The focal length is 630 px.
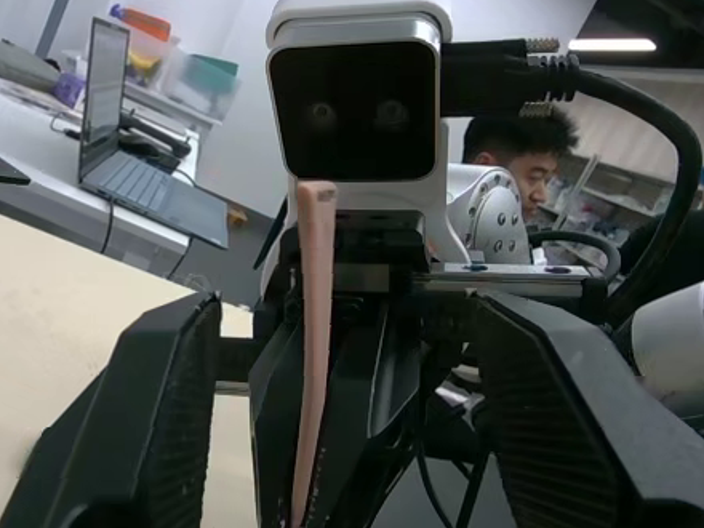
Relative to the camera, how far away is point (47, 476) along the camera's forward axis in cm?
5.9

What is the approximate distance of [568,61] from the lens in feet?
0.495

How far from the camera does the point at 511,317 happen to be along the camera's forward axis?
0.288 feet

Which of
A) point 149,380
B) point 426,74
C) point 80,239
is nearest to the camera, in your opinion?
point 149,380

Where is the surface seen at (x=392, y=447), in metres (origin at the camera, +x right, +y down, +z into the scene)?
(0.007, 0.032, 0.112)

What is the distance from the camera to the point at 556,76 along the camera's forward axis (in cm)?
15.1

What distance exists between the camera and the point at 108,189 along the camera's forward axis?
0.857 meters

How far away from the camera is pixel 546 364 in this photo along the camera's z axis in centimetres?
7.6

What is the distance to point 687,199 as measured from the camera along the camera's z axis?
6.85 inches

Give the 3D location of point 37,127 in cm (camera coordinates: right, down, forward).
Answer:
(-48.7, -21.2, 93.0)

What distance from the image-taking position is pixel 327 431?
106 mm

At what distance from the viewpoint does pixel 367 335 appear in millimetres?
145

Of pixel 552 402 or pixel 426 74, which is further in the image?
pixel 426 74

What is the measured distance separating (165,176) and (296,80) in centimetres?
90.6

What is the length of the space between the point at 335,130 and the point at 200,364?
0.084 meters

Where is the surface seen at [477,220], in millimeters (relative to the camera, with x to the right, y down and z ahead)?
(44, -16, 230)

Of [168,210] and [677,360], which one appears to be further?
[168,210]

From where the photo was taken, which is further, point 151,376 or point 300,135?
point 300,135

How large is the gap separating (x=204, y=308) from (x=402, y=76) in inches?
3.10

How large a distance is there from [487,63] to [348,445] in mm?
97

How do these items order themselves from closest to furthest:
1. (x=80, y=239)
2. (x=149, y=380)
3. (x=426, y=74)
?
(x=149, y=380), (x=426, y=74), (x=80, y=239)

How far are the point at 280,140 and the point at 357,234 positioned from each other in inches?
1.26

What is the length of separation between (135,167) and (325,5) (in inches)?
35.07
